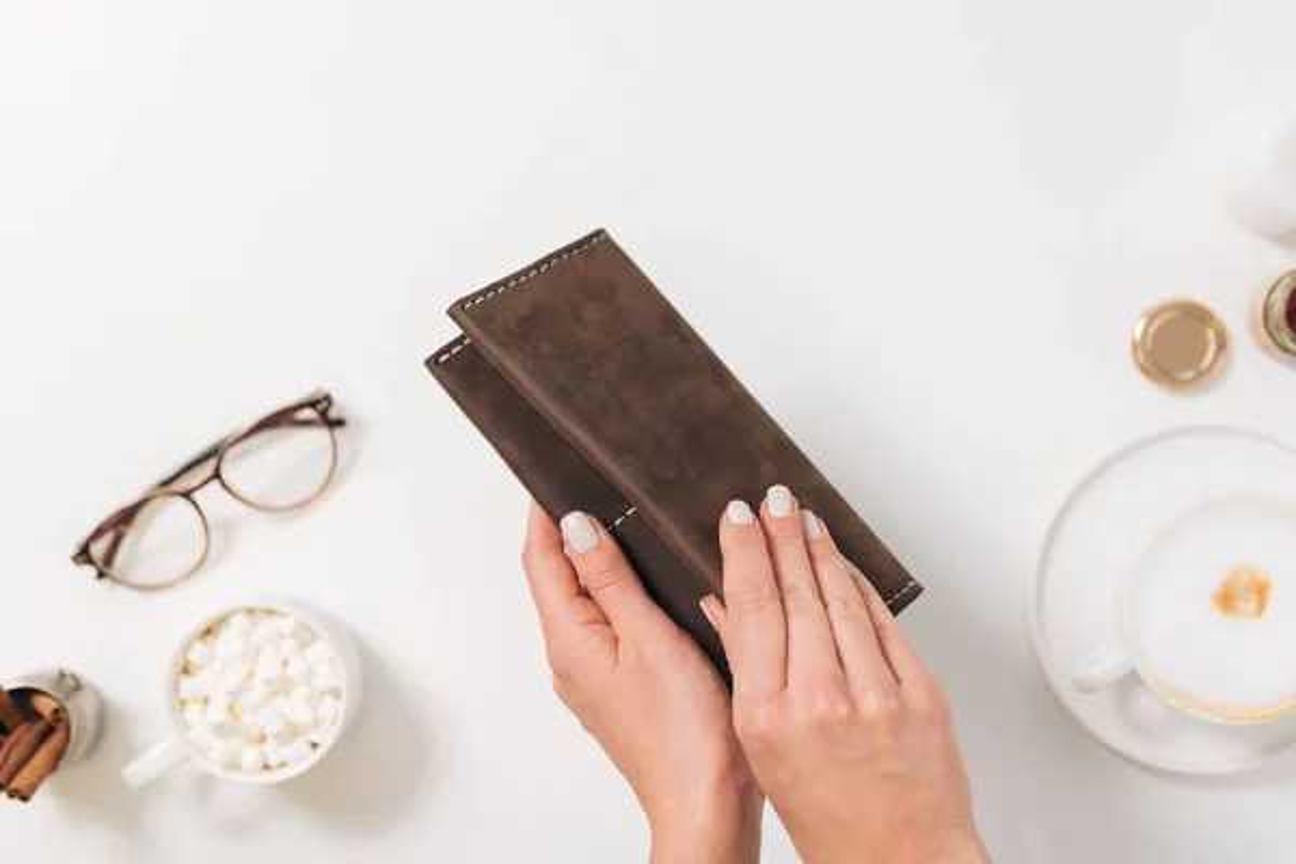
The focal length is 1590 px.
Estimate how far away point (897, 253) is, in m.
0.713
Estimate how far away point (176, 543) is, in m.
0.728
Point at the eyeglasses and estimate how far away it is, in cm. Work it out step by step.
Position in the image: (243, 471)
Edges: (96, 571), (340, 417)
Span in the image = √((340 − 96)² + (571 − 417)²) = 289 px
Actual span ≈ 13.2 cm
Distance = focal length × actual span ÷ span in the image = 1590 × 13.2 ÷ 289 = 72.6 cm
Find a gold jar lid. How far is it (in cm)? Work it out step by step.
Position in the image: (1180, 344)
Edges: (1135, 355), (1227, 333)
Span in the image = √((1227 − 1135)² + (355 − 333)²) = 95 px
Actual span ≈ 4.2 cm
Distance = focal length × actual span ÷ span in the image = 1590 × 4.2 ÷ 95 = 70.3 cm
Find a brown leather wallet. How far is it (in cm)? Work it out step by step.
Position in the image: (631, 422)
Edges: (476, 292), (895, 612)
Span in the image = √((895 − 476)² + (612 − 292)²) = 527 px
Actual span ≈ 20.3 cm
Distance = focal length × actual span ÷ span in the image = 1590 × 20.3 ÷ 527 = 61.2 cm
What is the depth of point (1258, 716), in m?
0.666
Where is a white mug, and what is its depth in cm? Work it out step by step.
Position in the image: (195, 754)
Edges: (126, 783), (348, 636)
Span in the image = √((348 − 126)² + (783 − 636)²) = 266 px
Actual span ≈ 11.7 cm
Distance = focal length × actual span ÷ span in the image = 1590 × 11.7 ÷ 266 = 69.9 cm
